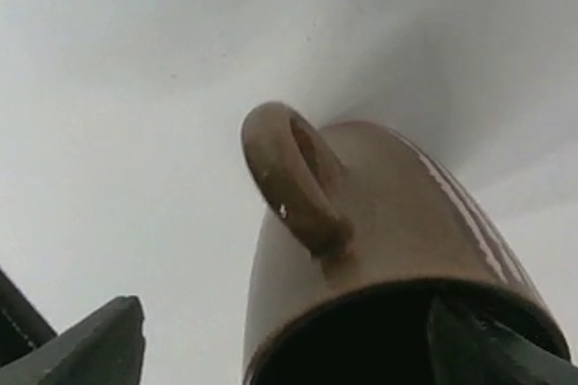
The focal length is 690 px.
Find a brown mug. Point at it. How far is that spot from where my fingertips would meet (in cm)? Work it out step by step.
Where the fingertips would meet: pixel (276, 297), depth ~ 14.9 cm
Brown mug: pixel (380, 313), depth ~ 18.5 cm
Forward = object depth - fingertip depth = 18.5 - 14.9 = 3.6 cm
Right of the fingertips ~ 2.7 cm
Down from the fingertips ~ 0.9 cm
Total distance = sqrt(forward**2 + right**2 + down**2) = sqrt(3.6**2 + 2.7**2 + 0.9**2) = 4.6 cm
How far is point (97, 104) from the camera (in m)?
0.19
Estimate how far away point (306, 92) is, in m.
0.19
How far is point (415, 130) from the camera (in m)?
0.20
